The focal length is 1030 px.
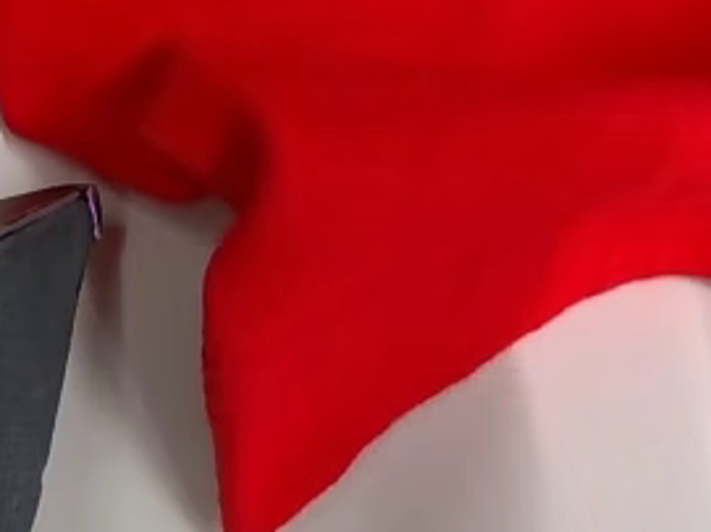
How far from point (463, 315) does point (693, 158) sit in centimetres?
4.1

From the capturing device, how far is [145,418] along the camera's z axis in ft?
0.32

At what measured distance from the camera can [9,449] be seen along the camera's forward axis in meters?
0.08

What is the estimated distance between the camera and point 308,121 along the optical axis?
4.08 inches

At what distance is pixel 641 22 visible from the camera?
0.14 meters

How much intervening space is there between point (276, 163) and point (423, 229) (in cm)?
1.8

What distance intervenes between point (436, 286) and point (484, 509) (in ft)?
0.08

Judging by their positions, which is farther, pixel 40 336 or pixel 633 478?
pixel 633 478

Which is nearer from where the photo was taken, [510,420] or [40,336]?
[40,336]

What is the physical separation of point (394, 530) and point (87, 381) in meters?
0.04

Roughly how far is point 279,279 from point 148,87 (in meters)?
0.03

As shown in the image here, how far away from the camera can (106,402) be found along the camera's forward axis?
0.318 ft

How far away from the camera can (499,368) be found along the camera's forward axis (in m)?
0.12

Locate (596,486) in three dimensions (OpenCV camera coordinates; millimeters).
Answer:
(29, 26, 122)

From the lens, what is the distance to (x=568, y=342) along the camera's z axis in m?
0.13

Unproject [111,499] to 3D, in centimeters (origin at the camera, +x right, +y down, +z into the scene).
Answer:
(-2.2, 2.1, 9.5)

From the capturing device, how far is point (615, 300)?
13.4 cm

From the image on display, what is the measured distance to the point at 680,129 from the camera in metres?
0.13

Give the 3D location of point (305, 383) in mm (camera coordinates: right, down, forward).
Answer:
(-5, 11, 100)

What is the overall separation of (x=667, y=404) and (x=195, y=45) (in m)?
0.07
